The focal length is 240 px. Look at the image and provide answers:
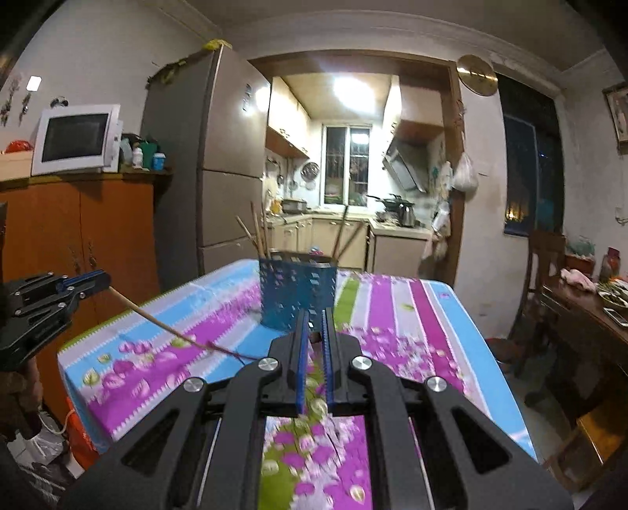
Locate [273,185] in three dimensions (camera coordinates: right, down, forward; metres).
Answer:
(-0.571, -1.014, 3.167)

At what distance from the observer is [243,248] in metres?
1.32

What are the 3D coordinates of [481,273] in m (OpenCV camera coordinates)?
(1.169, 0.098, 1.406)

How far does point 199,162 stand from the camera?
0.93 meters

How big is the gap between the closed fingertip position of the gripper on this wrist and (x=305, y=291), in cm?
28.6

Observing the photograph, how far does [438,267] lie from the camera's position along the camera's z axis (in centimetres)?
165.8

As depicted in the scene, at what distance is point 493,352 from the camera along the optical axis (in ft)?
4.06

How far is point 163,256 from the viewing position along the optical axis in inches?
42.91

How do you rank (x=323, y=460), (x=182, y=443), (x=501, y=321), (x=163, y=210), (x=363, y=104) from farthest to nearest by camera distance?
(x=363, y=104), (x=501, y=321), (x=163, y=210), (x=323, y=460), (x=182, y=443)

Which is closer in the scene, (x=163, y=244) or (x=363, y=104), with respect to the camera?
(x=163, y=244)

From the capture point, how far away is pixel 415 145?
2.13 m

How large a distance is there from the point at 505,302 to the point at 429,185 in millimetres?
1325

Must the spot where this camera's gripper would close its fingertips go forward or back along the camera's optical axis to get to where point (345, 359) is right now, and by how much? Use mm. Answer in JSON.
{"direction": "back", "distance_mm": 43}

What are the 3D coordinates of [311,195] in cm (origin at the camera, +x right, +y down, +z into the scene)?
(-5.6, -100.0, 366.9)

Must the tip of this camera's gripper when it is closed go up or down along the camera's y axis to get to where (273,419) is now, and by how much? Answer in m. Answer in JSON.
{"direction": "down", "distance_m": 0.156}

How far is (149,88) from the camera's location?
94.8 centimetres

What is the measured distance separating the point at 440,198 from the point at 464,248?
18.20 inches

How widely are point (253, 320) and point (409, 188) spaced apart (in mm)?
2663

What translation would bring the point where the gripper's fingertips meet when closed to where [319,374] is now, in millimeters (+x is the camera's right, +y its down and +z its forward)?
(5, 136, 203)

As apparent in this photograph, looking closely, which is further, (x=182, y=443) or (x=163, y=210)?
(x=163, y=210)

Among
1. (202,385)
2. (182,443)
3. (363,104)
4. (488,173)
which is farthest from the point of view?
(363,104)

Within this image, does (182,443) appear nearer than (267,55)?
Yes

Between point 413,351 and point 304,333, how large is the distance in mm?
359

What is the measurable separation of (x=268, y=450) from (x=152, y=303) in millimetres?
477

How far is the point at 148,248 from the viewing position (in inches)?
37.04

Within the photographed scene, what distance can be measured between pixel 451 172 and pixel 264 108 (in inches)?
51.57

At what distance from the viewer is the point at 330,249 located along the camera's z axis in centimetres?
336.9
